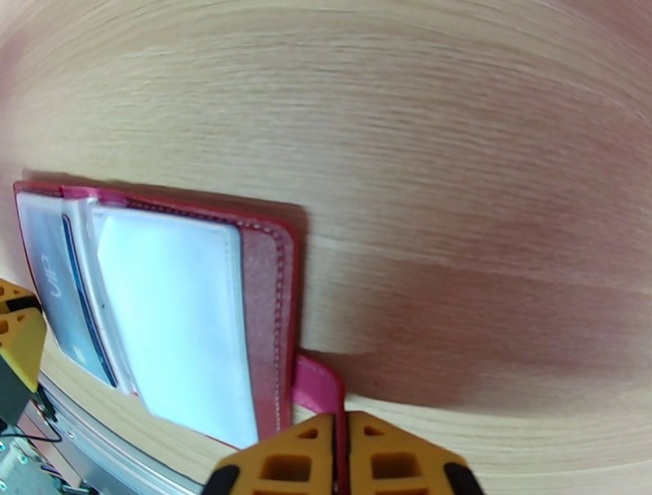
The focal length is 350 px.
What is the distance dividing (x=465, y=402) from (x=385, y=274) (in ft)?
0.164

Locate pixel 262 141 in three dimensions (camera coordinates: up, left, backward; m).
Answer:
(0.027, 0.018, -0.076)

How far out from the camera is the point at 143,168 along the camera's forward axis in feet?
0.287

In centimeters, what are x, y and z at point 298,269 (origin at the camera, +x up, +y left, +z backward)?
(-0.4, 1.0, -8.7)

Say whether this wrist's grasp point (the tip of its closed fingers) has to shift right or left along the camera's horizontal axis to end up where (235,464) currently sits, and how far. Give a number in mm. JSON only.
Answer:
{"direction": "left", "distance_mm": 24}

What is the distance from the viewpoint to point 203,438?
141 mm

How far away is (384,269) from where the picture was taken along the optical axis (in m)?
0.081

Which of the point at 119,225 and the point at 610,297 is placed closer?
the point at 610,297

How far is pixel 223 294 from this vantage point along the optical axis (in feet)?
0.294

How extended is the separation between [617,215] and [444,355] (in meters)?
0.060

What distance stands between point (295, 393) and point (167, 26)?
118mm

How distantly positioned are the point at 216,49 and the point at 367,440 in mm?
101

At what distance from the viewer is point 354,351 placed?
0.094m

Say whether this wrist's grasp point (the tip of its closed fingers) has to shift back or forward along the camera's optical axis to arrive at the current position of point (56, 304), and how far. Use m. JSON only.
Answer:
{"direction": "forward", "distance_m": 0.028}

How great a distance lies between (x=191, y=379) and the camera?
10.8 cm

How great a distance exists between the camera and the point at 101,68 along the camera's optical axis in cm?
7.7

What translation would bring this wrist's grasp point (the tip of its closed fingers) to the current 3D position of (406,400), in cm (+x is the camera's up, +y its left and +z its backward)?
(0.5, -1.9, -0.7)

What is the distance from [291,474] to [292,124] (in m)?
0.083

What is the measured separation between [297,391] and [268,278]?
0.136 ft

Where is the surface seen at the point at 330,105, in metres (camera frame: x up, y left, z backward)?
(0.032, 0.001, -0.069)

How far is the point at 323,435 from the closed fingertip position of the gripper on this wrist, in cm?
1.7

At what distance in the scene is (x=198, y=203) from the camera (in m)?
0.087

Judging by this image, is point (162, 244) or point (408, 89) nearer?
point (408, 89)

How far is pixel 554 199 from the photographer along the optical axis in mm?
64
